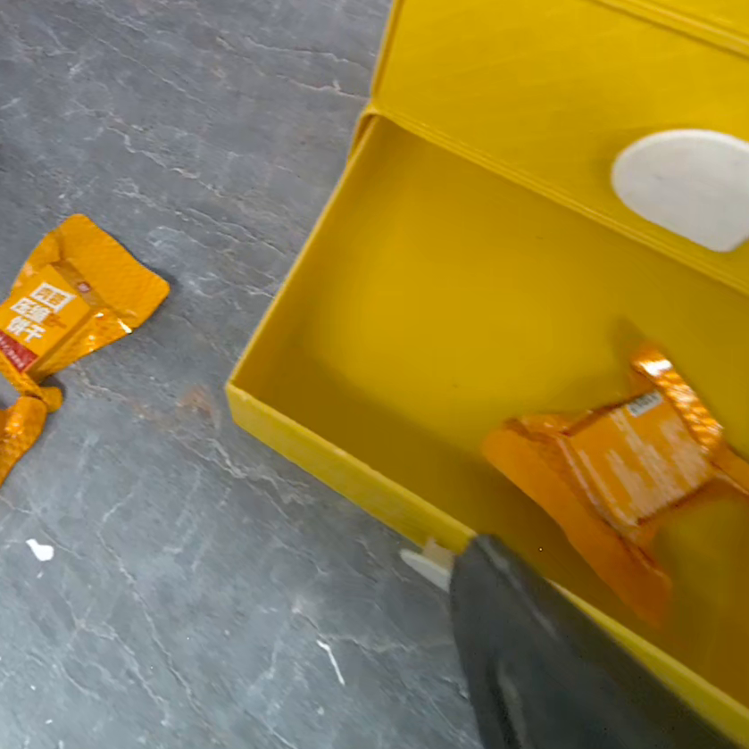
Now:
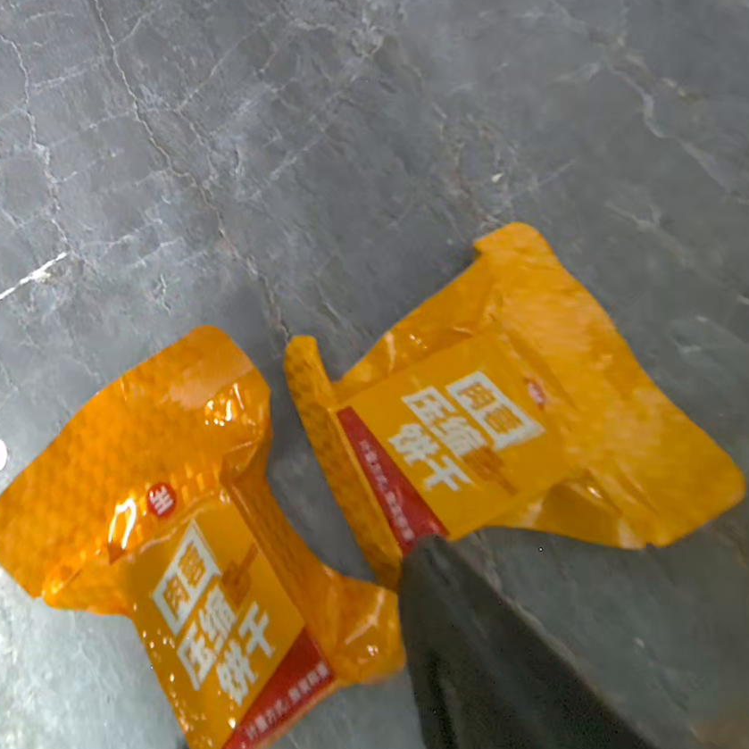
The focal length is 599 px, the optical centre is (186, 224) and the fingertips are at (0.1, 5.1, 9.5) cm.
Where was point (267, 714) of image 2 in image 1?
out of view
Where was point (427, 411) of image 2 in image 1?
[22, 308]
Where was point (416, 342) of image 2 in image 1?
[23, 283]
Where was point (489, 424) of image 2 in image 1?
[51, 303]
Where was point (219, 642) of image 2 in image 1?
out of view
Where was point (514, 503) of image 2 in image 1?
[67, 332]
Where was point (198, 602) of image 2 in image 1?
out of view
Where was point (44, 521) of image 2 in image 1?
out of view
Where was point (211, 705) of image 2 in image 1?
out of view
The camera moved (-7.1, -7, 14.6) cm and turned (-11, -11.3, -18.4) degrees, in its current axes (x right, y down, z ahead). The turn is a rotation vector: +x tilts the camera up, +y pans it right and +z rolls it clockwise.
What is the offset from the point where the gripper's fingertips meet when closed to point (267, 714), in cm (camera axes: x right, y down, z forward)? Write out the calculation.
Same point in image 1: out of view, so can't triangulate
Depth by eye ~ 11.7 cm
Right of the camera ~ 1.6 cm
Down from the camera ~ 8.9 cm
From the fingertips = (right, down, depth) - fingertips = (1.6, 8.9, 11.7) - (0.1, 5.1, 9.5) = (1.5, 3.8, 2.2) cm
If I closed now, would that point be between the fingertips? no
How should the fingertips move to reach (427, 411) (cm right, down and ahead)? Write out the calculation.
Same point in image 1: (22, 308)
Lens distortion: small
Without the rotation = (22, 308) rotated by (11, 11.3, 18.4) degrees = (143, 158)
Shift in x = 143 - 427 = -284 px
Pixels from centre = 143 - 186 = -43 px
Depth = (focal length * move right - pixels from centre * move ahead) / shift = (599 * (-7.1) - (-43) * 14.6) / (-284) = (-4252.9 - (-627.8)) / (-284) = -3625.1 / (-284) = 12.8 cm
Right of the camera ~ 5.1 cm
Down from the camera ~ 3.7 cm
From the fingertips = (right, down, depth) - fingertips = (5.1, 3.7, 12.8) - (0.1, 5.1, 9.5) = (5.0, -1.4, 3.3) cm
If I closed now, would that point be between the fingertips? no
